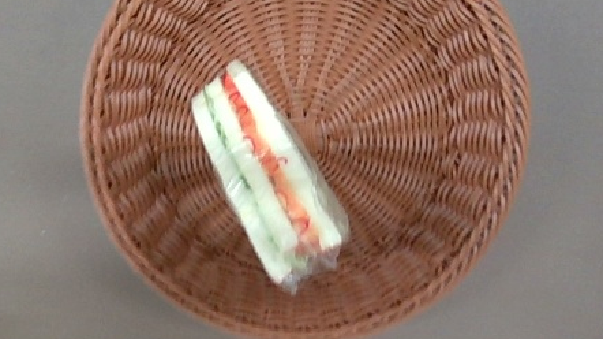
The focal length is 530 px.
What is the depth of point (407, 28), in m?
0.360
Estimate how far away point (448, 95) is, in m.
0.373
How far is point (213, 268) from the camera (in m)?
0.410
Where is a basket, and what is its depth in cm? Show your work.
Pixel: (370, 30)
Opposite edges: (82, 120), (528, 120)
Size in pixels = 528 - 82 = 446 px
Physical size: about 28.6 cm
Depth = focal length * physical size / size in pixels = 530 * 28.6 / 446 = 34.0 cm
